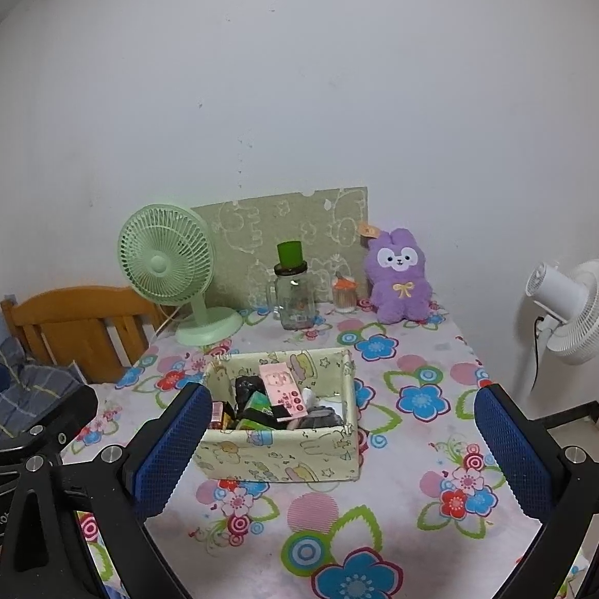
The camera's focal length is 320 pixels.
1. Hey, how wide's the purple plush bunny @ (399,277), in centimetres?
12.6
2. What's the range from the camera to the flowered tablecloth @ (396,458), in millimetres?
357
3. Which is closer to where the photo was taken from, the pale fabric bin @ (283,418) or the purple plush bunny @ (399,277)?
pale fabric bin
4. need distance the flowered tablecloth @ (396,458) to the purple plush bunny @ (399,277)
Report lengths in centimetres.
40.3
